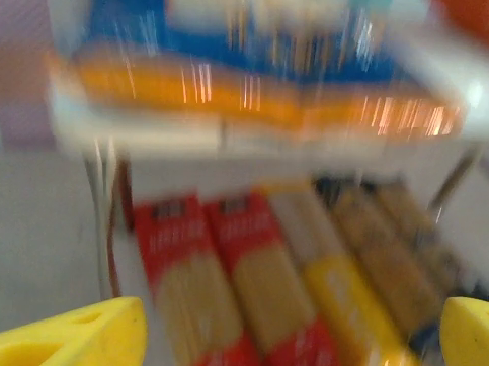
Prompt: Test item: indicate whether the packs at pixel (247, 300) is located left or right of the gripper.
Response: Left, as far as I can tell.

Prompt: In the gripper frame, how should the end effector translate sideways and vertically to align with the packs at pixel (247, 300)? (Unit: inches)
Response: The gripper should go 1.7 inches to the left and 8.9 inches down.

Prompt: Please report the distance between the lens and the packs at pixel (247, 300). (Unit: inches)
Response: About 15.9 inches.

